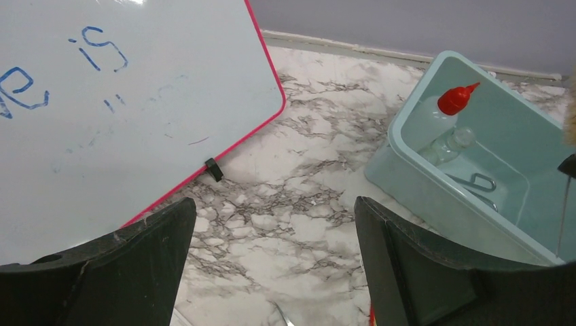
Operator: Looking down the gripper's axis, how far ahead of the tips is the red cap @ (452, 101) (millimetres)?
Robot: about 253 millimetres
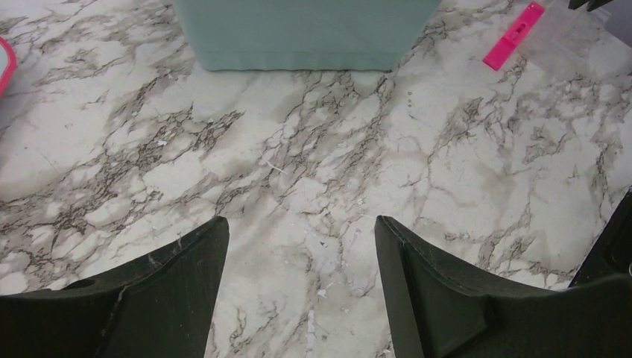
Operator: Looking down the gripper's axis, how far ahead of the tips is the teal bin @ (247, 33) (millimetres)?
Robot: about 239 millimetres
